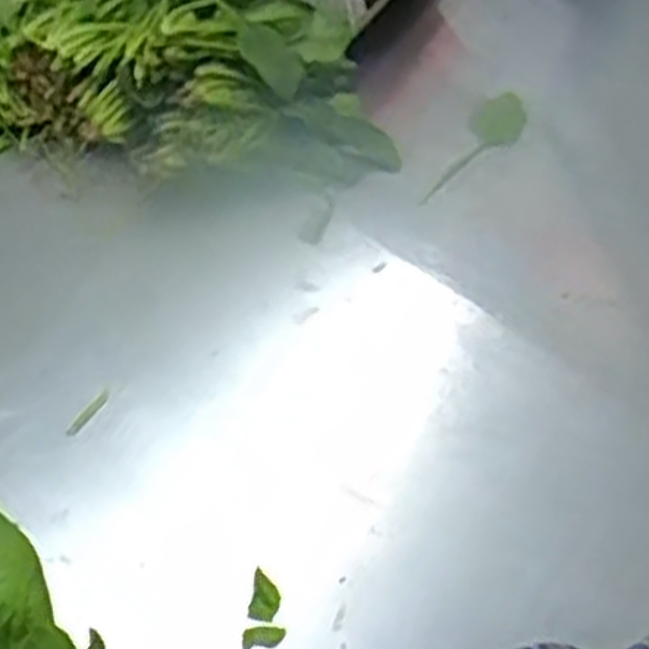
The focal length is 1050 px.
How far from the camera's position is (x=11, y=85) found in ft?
2.658

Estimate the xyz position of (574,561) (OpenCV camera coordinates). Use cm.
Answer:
(15.6, 14.8, 65.7)

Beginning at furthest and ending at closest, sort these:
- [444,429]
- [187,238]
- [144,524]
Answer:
[187,238], [444,429], [144,524]

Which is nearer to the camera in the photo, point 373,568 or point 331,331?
point 373,568

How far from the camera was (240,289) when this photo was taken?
0.750m

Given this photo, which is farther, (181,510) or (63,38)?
(63,38)

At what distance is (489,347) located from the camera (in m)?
0.737

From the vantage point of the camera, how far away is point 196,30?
0.784m

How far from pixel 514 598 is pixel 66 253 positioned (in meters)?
0.386

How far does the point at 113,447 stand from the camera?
64.3 centimetres

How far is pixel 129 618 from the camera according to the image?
58.0 centimetres

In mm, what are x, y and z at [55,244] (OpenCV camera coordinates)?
(-194, -57, 749)

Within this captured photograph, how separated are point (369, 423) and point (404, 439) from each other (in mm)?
27

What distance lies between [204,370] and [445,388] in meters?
0.162

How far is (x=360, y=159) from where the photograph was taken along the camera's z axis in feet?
2.802

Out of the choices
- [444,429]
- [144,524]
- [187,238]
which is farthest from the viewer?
[187,238]

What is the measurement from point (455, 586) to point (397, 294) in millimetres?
225

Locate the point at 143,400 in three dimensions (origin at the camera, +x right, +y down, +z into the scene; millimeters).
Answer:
(-116, 49, 670)

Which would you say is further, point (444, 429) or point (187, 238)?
point (187, 238)

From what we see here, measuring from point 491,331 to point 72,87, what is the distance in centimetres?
37.4

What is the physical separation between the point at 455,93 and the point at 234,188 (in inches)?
16.01

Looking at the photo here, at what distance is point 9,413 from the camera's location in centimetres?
65.4

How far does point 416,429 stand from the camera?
26.69 inches
